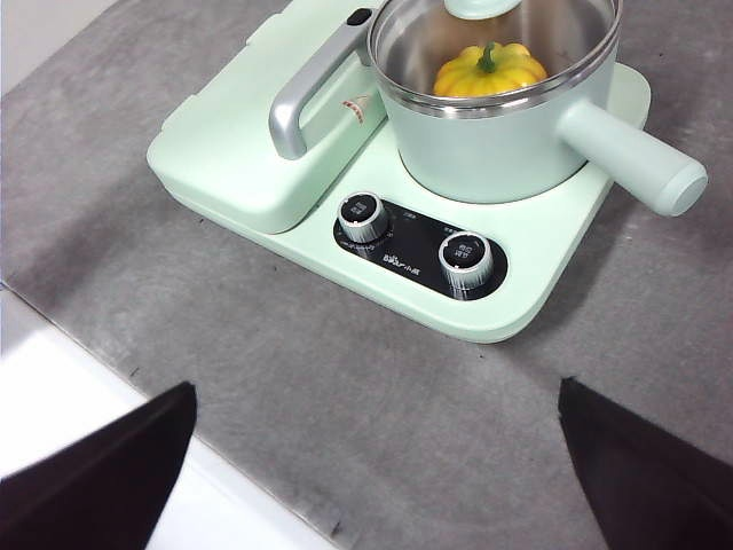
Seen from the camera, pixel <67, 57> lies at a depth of 76.6cm.
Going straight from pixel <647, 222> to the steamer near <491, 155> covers 14.9cm.
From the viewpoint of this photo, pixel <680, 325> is 34.1cm away.
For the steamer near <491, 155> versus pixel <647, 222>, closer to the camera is the steamer near <491, 155>.
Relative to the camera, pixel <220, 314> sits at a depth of 44.3cm.
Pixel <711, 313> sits 34.0cm from the camera.
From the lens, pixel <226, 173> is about 40.4cm away.
